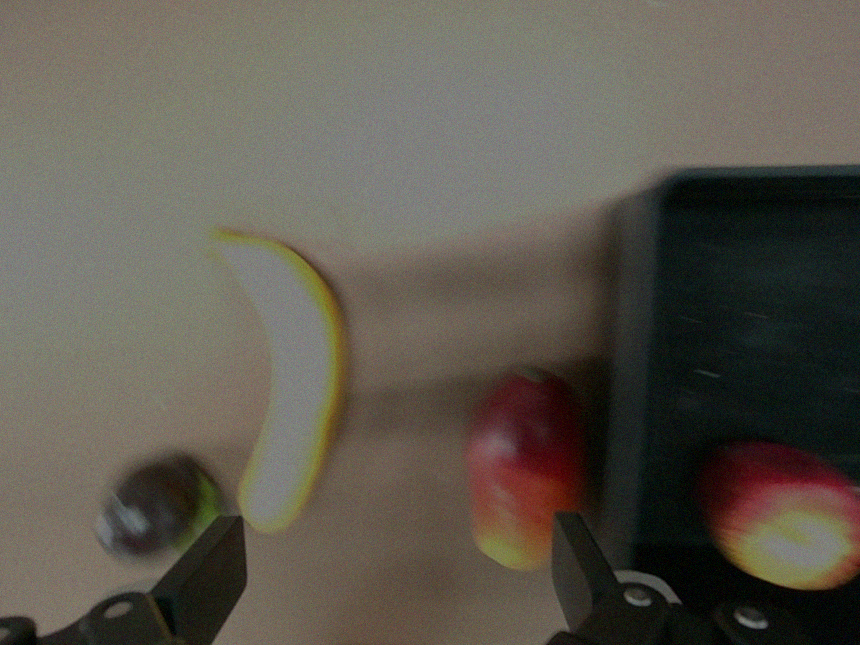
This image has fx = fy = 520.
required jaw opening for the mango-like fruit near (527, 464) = 6.8 cm
